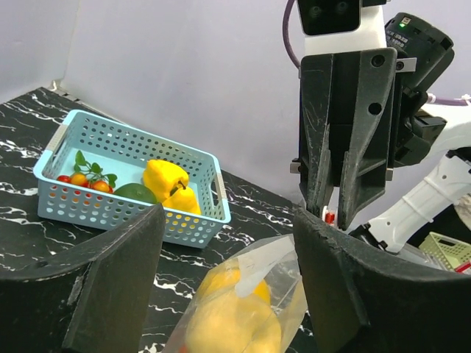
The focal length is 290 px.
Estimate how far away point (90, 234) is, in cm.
43.5
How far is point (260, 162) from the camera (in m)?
0.813
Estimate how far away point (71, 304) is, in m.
0.066
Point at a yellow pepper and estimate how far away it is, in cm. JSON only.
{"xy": [163, 176], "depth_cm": 52.6}
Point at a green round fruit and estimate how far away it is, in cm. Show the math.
Pixel: (136, 191)
Edges: (119, 187), (155, 196)
Span in the image = sqrt((155 - 119)^2 + (196 - 187)^2) = 37 px
Actual span: about 5.8 cm
Distance from the camera = focal length * actual span / span in the image = 290 * 5.8 / 37 = 45.5 cm
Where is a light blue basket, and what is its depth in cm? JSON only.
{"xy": [121, 148], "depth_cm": 58.1}
